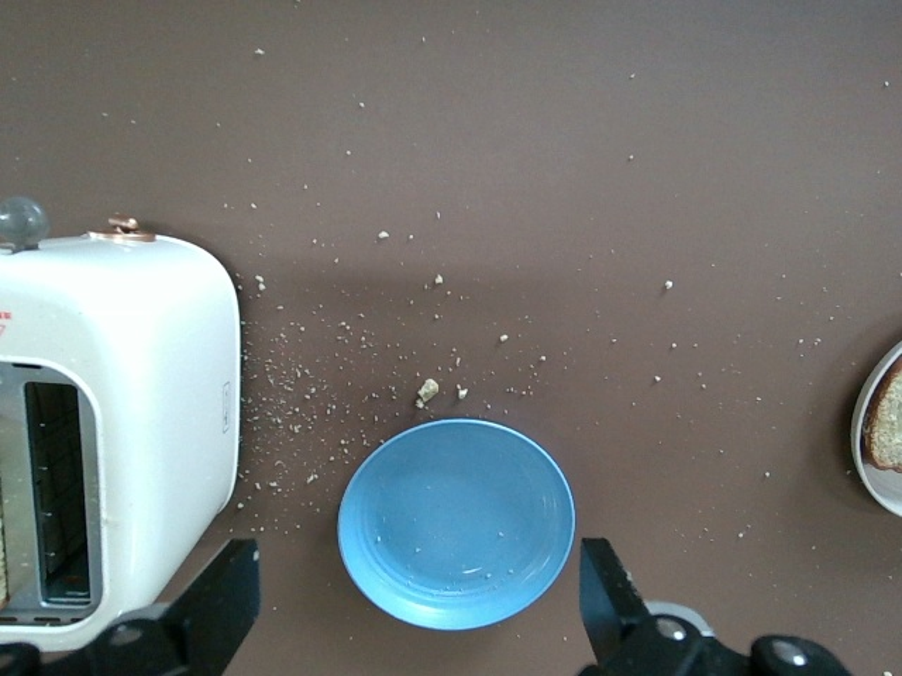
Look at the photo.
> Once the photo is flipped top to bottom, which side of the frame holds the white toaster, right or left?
left
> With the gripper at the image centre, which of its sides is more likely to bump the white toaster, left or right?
left
